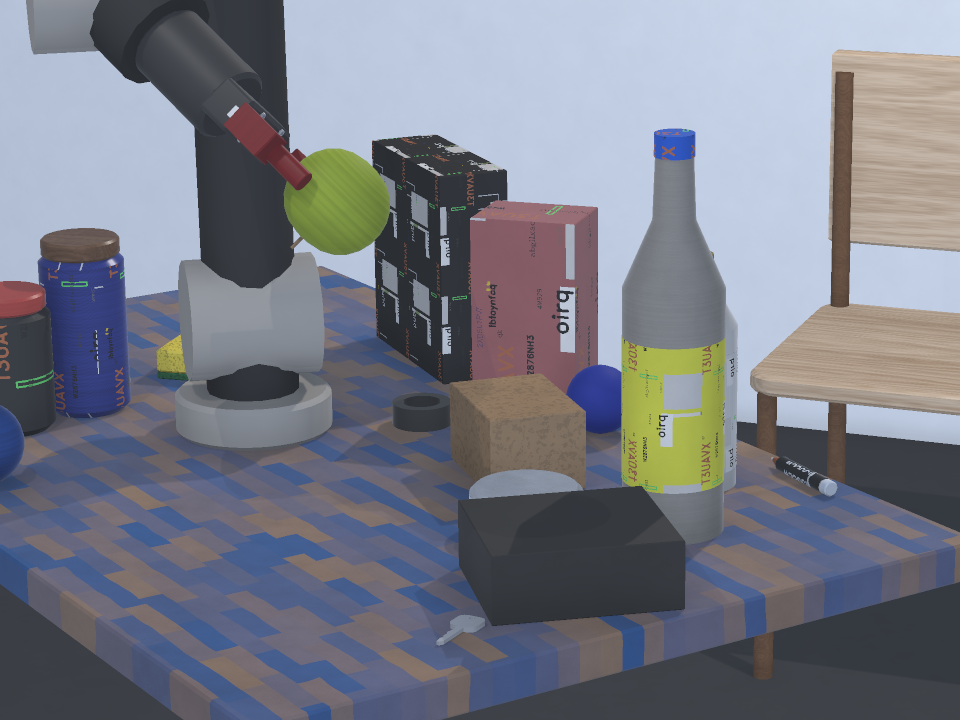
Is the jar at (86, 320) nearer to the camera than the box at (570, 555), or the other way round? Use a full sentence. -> Comparing the box at (570, 555) and the jar at (86, 320), the smaller distance from the camera belongs to the box.
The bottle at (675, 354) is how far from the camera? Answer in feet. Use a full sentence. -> The camera is separated from the bottle at (675, 354) by 6.8 ft.
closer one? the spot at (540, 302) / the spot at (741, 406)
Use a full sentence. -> Looking at the spot at (540, 302) and the spot at (741, 406), the camera sits closer to the spot at (540, 302).
